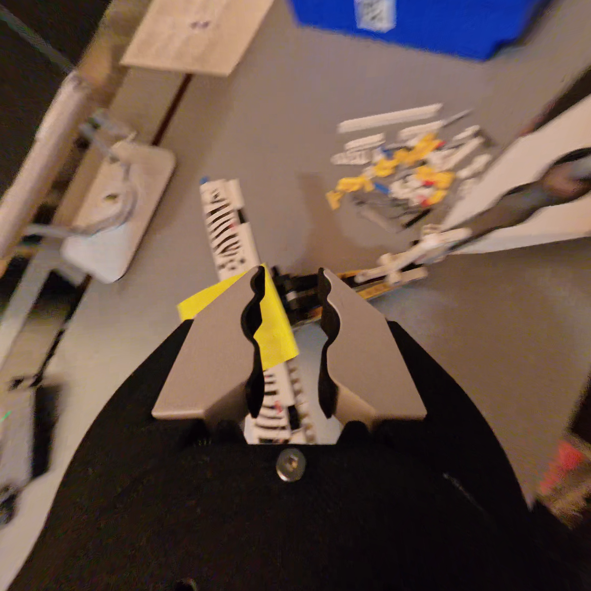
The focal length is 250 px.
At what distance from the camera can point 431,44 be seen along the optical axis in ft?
0.898

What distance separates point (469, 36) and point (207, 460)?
0.397m

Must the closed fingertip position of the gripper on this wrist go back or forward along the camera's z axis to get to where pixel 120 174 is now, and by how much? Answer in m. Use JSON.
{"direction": "forward", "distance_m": 0.258}

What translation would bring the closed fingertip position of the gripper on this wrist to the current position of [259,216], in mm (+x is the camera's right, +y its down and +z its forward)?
(-47, -87, 165)

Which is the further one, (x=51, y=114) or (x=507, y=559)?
(x=51, y=114)

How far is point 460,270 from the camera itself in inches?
9.19

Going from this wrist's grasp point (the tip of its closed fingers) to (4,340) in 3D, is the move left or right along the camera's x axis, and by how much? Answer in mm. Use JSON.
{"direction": "left", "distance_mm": 526}

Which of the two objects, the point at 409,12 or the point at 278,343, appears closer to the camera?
the point at 278,343

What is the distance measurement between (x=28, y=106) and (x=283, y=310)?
31.5 centimetres

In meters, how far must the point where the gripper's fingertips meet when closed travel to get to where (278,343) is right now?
0.058

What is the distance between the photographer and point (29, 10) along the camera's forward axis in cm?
22.0

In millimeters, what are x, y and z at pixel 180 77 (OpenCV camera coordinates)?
(-193, -365, 415)

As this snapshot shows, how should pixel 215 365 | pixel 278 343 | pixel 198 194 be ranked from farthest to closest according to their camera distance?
pixel 198 194, pixel 278 343, pixel 215 365

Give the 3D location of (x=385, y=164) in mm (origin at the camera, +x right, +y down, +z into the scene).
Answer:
(97, -141, 267)

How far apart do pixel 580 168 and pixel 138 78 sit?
2.089 feet

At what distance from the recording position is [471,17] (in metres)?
0.231

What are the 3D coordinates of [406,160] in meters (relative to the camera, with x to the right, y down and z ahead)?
(0.117, -0.142, 0.261)

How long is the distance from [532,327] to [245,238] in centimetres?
25.2

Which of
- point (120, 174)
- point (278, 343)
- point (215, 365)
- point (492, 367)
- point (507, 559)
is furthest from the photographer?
point (120, 174)

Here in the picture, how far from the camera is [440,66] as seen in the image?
0.275 m

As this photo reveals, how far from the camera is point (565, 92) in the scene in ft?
0.428

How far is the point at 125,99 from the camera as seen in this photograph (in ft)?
1.493

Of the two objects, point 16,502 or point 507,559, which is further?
point 16,502

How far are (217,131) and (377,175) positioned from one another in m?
0.252

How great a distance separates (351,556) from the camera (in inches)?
1.55

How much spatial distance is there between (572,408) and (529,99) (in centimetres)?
28.2

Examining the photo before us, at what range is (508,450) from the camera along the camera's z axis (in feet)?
0.653
